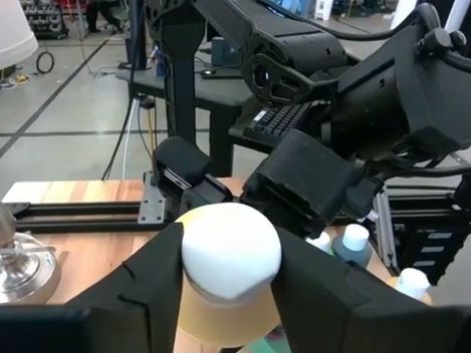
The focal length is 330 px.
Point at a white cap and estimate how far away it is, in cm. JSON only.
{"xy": [357, 234], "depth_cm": 40.4}
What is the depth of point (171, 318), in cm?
8.4
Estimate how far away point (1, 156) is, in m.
2.55
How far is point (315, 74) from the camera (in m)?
0.25
